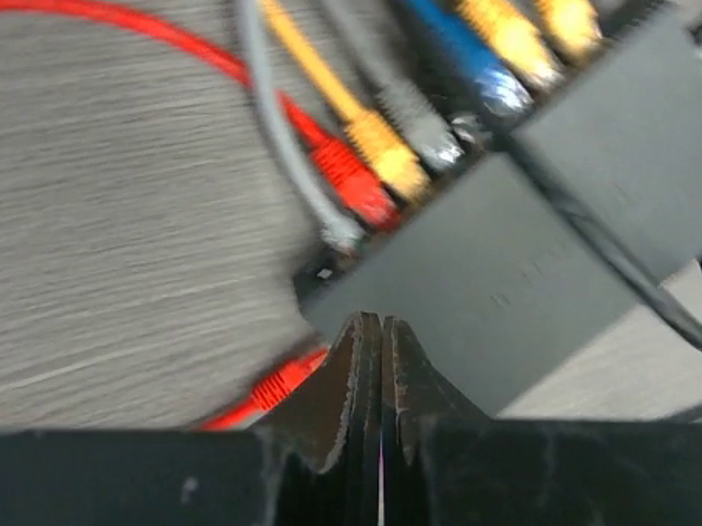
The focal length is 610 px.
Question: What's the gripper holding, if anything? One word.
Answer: nothing

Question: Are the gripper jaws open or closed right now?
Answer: closed or nearly closed

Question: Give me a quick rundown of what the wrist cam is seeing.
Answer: A dark, flat box with a row of ports sits at an angle on a grey, wood-grain surface. Red, yellow, grey and blue cables run into its upper edge, and a black cable crosses over the top of it. Dark gripper jaws fill the bottom of the view, with a red connector partly visible just beside them.

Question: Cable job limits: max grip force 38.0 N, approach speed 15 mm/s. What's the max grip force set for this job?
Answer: 38.0 N

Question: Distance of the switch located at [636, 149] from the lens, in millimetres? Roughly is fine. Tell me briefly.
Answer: I'd say 204 millimeters.

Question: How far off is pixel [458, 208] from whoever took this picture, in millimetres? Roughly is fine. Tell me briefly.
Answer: 202 millimeters or so.

